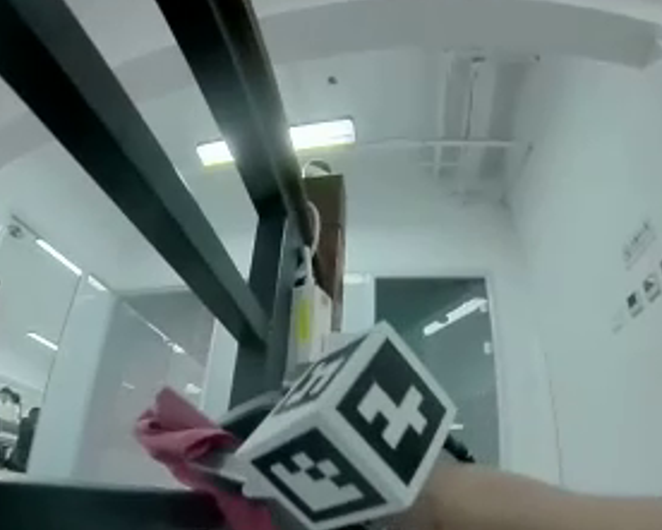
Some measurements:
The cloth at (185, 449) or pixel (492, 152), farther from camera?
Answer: pixel (492, 152)
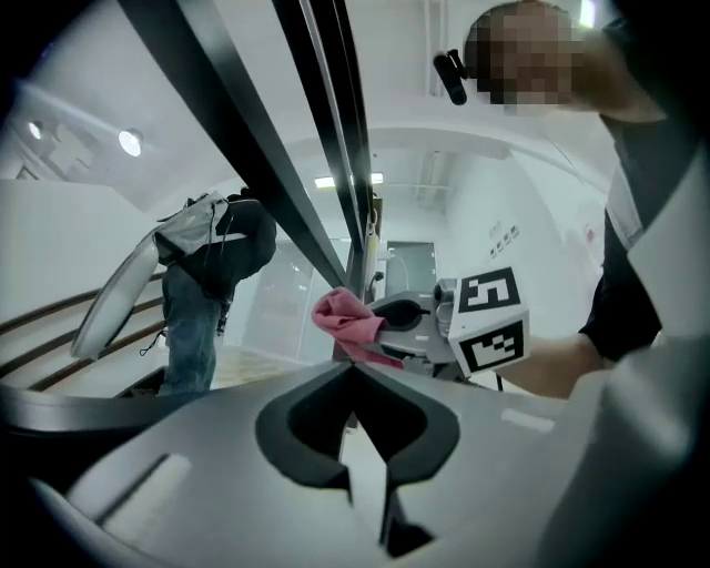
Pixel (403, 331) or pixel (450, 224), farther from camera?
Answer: pixel (450, 224)
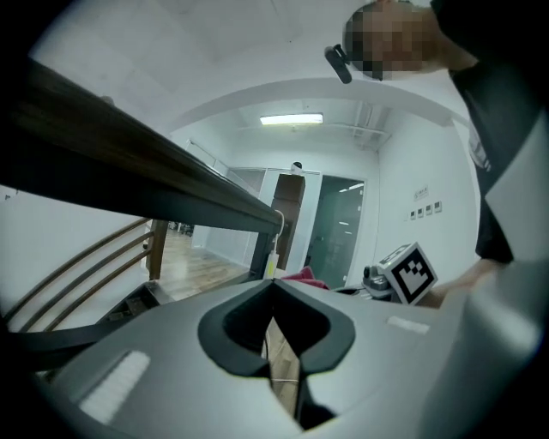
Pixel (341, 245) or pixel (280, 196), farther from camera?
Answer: pixel (341, 245)
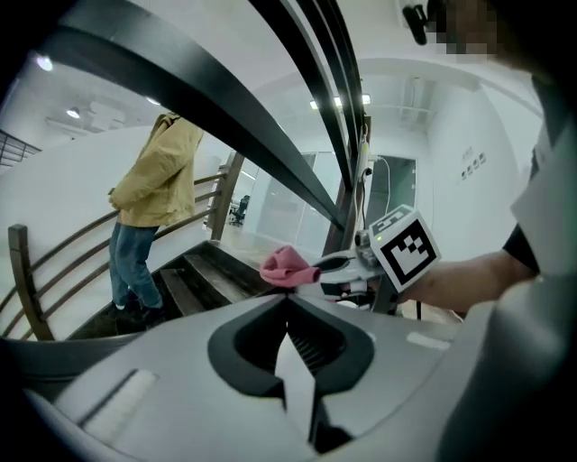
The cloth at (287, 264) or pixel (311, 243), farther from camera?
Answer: pixel (311, 243)
